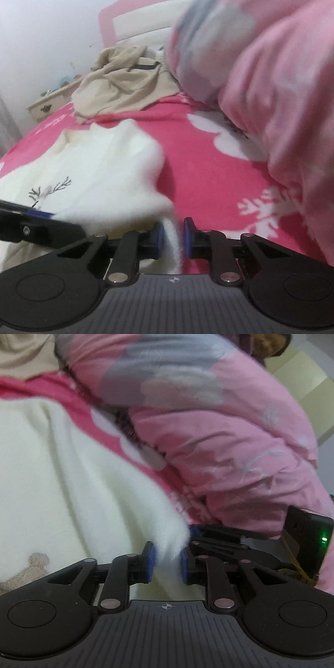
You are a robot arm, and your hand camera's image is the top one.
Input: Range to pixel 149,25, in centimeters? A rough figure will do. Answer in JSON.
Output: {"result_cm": 98}
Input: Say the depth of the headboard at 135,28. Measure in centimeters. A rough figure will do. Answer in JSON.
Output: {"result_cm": 101}
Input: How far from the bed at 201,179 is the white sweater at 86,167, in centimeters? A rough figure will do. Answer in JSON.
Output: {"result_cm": 17}
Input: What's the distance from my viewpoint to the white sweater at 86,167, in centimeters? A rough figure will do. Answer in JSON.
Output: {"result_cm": 27}
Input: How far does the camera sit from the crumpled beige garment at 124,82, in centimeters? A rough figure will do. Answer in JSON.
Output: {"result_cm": 51}
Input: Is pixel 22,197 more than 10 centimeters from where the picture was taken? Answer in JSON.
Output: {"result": true}
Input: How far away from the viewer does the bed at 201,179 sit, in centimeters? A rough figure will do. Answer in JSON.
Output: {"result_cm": 21}
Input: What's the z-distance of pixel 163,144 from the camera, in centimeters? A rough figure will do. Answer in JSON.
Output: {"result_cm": 29}
